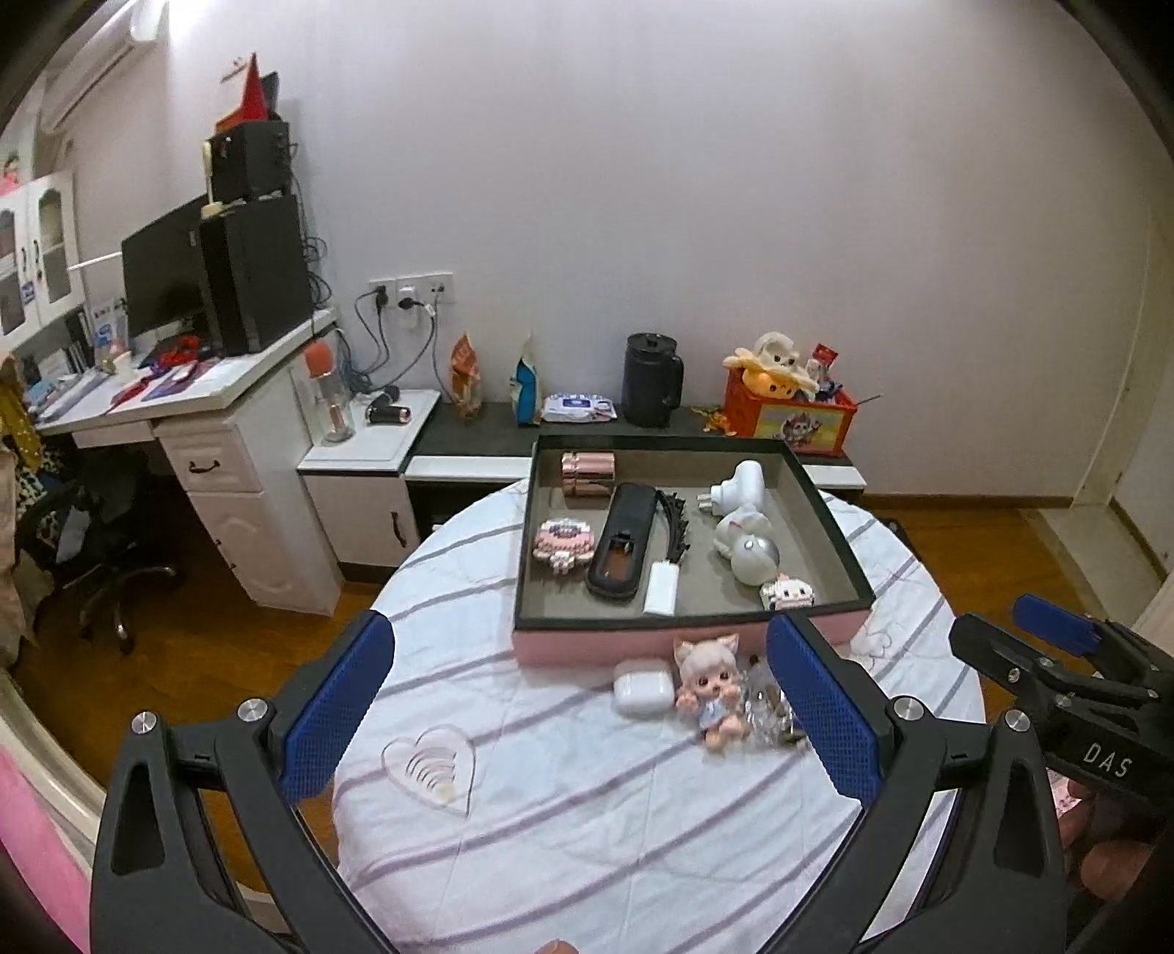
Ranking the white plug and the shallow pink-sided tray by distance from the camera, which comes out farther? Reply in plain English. The white plug is the farther one.
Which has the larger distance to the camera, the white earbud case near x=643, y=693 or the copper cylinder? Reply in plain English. The copper cylinder, by depth.
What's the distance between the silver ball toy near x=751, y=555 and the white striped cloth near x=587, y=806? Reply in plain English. About 23.4 centimeters apart.
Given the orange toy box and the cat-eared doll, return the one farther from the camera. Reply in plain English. My answer is the orange toy box.
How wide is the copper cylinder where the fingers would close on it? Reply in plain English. Around 5.4 centimeters across.
